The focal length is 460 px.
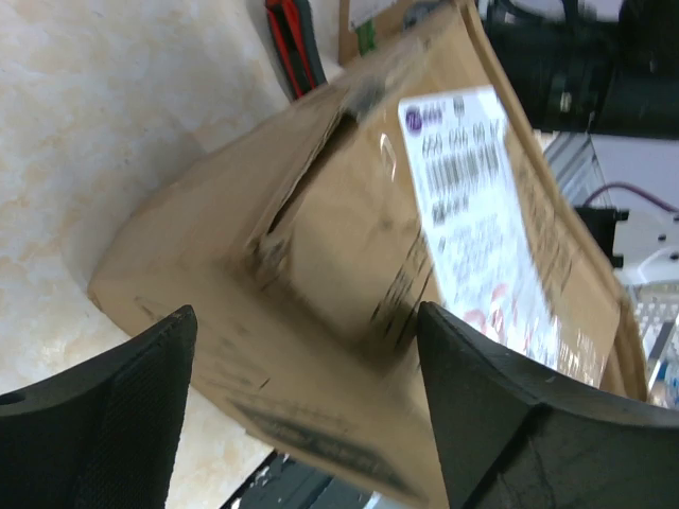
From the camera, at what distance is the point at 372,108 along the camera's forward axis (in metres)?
0.140

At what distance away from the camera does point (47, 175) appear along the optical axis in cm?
29.1

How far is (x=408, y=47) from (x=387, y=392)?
118 mm

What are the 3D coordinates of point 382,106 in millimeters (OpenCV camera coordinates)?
(13, -46, 143)

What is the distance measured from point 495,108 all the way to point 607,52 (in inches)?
3.40

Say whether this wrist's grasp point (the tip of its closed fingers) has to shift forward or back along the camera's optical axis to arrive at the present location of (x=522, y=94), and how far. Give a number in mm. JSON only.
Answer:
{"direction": "forward", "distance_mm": 99}

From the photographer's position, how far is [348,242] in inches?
5.17

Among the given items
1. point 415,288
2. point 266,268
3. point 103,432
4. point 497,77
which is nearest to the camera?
point 103,432

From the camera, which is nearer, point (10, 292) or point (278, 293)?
point (278, 293)

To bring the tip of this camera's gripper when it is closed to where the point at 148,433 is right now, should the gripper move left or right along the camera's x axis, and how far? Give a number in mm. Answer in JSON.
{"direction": "left", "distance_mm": 32}

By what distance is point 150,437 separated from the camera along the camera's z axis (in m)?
0.100

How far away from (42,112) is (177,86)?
9.8 centimetres

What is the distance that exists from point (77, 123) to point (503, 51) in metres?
0.272

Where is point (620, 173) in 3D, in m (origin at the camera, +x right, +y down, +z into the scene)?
(0.446, -0.130, 0.758)

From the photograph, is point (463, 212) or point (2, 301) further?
point (2, 301)

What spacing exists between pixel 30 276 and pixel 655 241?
51.2 centimetres

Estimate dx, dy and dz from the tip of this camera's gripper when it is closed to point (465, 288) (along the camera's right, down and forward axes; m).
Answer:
(0.054, -0.007, 0.015)

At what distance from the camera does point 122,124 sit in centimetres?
32.1

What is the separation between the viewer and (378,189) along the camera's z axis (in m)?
0.140

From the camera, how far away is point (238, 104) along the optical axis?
379 millimetres

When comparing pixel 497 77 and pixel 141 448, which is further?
pixel 497 77

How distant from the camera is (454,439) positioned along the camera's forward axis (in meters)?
0.114

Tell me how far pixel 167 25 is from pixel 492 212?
0.298 metres

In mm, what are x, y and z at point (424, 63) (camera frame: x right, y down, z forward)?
(29, -65, 157)

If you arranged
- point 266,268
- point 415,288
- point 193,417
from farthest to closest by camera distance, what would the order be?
point 193,417 → point 415,288 → point 266,268

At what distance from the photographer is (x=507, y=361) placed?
0.328ft

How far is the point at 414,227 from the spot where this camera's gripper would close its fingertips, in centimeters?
4.4
